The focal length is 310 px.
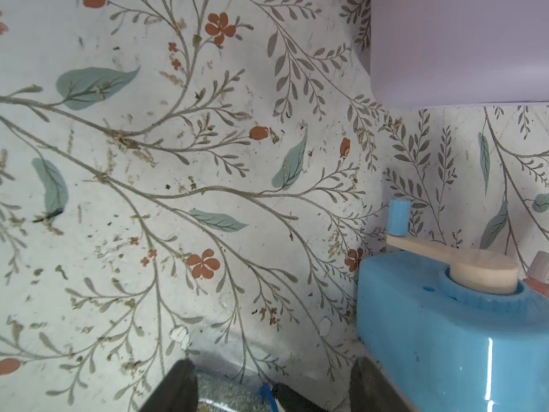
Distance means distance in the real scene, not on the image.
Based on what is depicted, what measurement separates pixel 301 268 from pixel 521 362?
10.0cm

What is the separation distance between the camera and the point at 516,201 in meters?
0.216

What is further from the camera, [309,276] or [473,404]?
[309,276]

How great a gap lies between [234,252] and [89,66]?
0.099m

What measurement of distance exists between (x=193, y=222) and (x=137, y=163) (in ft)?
0.117

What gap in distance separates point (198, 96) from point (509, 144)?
20.1cm

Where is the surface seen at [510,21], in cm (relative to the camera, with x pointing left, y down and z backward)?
(-6.5, -4.8, -8.3)

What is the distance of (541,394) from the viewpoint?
0.121m

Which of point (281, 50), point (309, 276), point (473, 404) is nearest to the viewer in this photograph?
point (473, 404)

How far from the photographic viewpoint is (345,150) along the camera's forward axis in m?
0.169

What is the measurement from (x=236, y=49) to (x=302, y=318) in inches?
5.48

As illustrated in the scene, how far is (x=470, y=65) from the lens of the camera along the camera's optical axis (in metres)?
0.094

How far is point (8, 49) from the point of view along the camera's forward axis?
12.0 cm

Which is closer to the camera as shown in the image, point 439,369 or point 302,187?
point 439,369

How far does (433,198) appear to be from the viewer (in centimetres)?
19.4

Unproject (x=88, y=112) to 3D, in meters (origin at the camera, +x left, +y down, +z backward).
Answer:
(0.078, -0.037, -0.132)

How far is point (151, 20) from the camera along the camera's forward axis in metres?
0.132

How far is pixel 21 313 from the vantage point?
14.0cm

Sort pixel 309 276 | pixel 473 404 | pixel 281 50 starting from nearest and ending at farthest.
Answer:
pixel 473 404
pixel 281 50
pixel 309 276

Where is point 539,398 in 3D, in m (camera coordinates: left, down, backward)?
(-0.103, 0.070, -0.121)

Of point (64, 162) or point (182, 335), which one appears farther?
point (182, 335)

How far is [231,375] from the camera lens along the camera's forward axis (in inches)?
6.96

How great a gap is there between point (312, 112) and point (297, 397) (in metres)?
0.145
